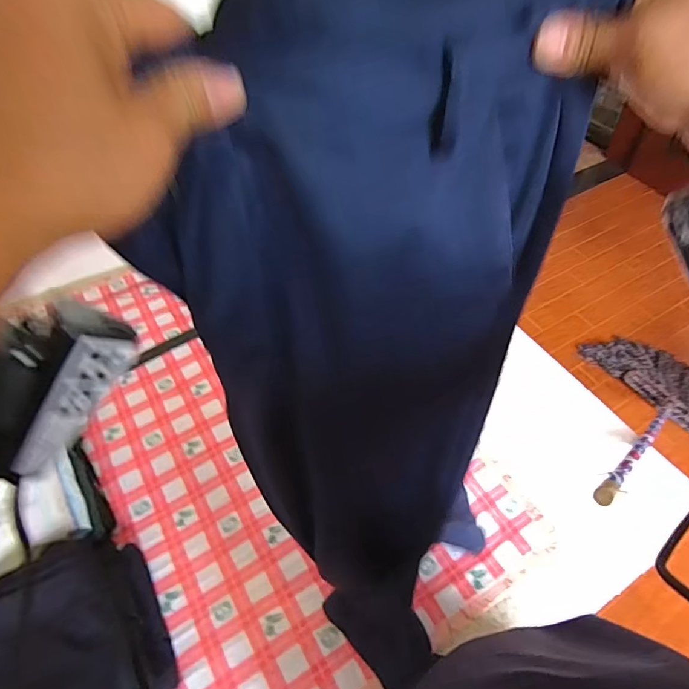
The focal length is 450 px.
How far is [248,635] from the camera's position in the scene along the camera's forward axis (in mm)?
743

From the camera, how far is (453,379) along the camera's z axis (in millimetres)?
381

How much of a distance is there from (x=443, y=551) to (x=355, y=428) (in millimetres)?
537

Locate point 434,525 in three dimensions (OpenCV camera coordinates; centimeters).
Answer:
(10.0, 20.0, 48.6)

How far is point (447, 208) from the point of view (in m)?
0.255

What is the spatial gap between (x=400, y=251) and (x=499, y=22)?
11.8 centimetres

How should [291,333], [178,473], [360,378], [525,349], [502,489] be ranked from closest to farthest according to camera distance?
[291,333] < [360,378] < [502,489] < [178,473] < [525,349]

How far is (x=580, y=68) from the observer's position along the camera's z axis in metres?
0.241

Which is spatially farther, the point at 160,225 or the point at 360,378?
the point at 360,378

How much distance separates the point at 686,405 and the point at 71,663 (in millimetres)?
1694

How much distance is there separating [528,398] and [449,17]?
3.032 feet

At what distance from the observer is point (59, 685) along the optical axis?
24.50 inches

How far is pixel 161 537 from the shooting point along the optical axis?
2.853 feet

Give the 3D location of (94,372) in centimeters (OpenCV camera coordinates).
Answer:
(-9.5, 1.1, 18.4)

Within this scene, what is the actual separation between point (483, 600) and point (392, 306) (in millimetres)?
666

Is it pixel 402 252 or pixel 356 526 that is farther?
pixel 356 526

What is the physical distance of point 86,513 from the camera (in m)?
0.829

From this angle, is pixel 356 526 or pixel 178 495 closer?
pixel 356 526

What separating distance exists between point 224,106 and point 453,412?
30.8 cm

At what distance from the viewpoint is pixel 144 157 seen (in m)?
0.159

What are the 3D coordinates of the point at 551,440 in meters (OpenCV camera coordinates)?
(0.441, 0.203, 0.919)

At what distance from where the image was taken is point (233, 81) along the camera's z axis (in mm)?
188

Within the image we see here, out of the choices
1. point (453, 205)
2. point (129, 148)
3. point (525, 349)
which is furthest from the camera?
point (525, 349)
